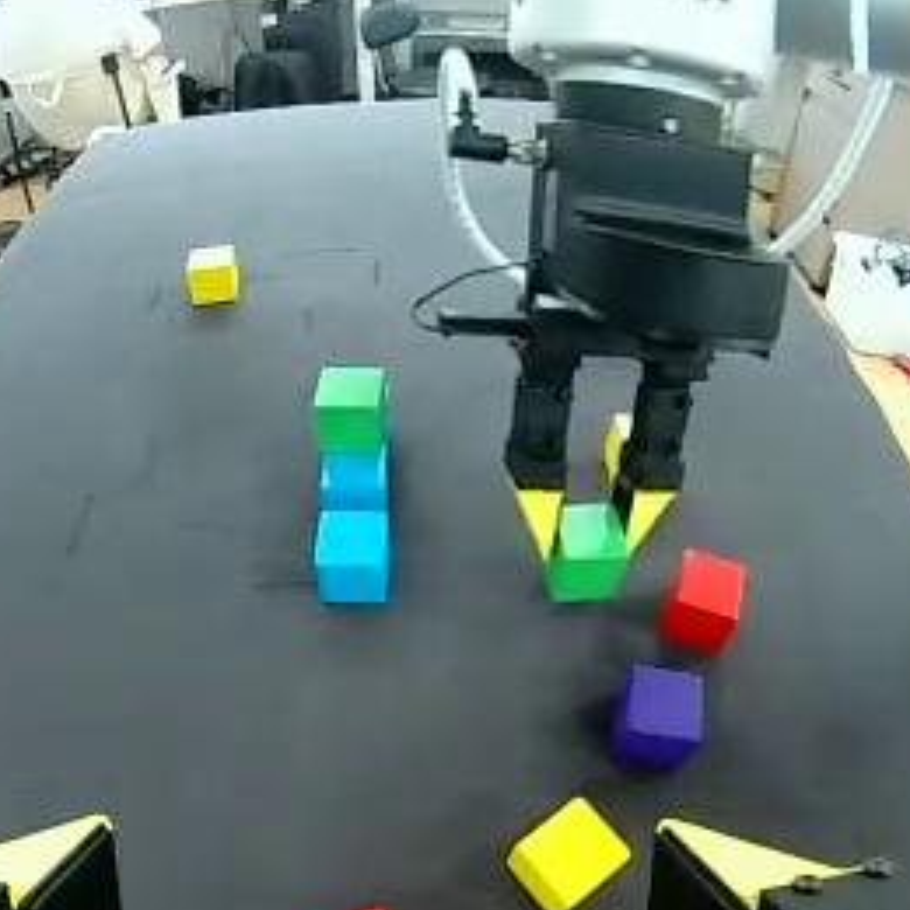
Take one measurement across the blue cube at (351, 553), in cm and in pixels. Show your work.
True size ≈ 4.0 cm
Opposite edges: (351, 512), (351, 603)
Apparent size = 603 − 512 = 91 px
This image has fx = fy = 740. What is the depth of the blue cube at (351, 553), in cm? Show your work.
Depth = focal length × true size / apparent size = 740 × 4.0 / 91 = 32.5 cm
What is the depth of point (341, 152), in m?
0.645
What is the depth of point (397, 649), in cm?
32.2
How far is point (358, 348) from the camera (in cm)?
44.9
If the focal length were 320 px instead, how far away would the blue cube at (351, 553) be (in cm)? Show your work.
Depth = focal length × true size / apparent size = 320 × 4.0 / 91 = 14.1 cm
